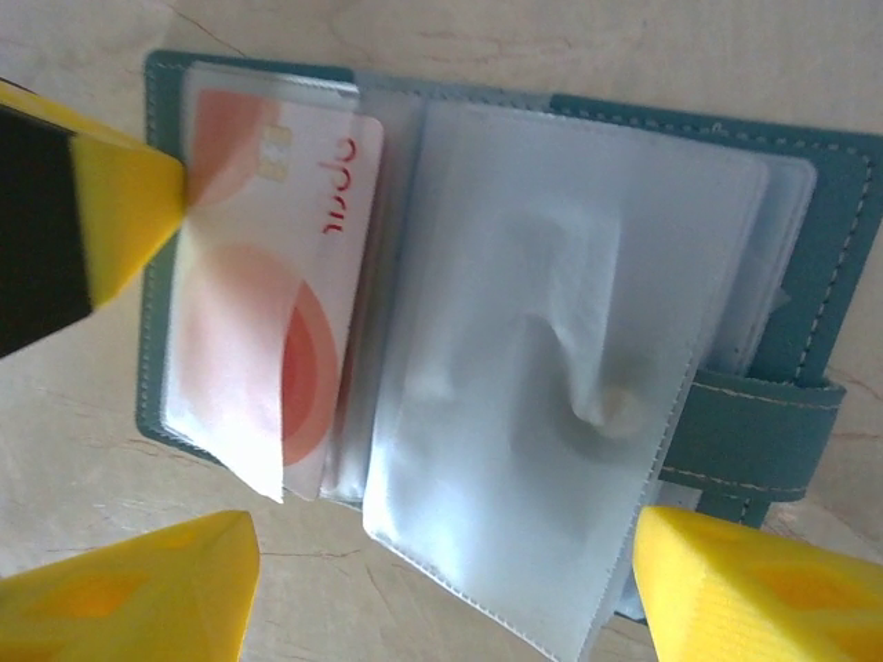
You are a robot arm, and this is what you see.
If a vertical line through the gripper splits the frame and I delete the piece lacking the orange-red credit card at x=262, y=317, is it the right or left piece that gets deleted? right
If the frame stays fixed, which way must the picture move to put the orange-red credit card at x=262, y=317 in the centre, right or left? right
